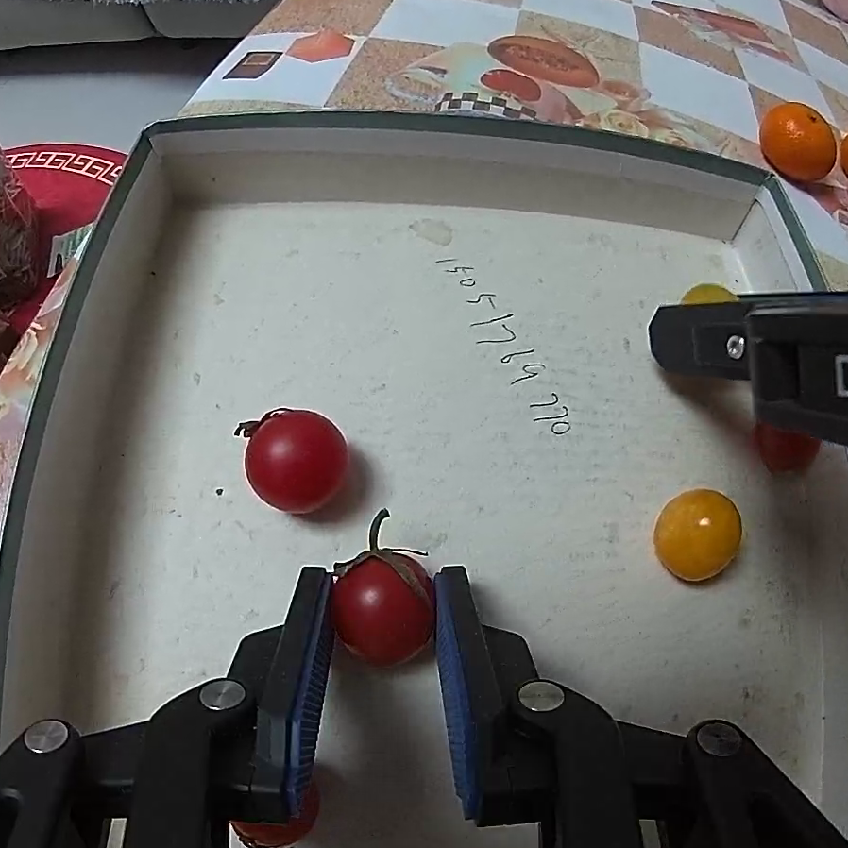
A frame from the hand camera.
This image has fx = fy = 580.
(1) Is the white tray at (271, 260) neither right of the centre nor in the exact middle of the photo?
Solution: Yes
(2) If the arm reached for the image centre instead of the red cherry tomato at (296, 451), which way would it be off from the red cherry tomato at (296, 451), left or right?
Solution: Right
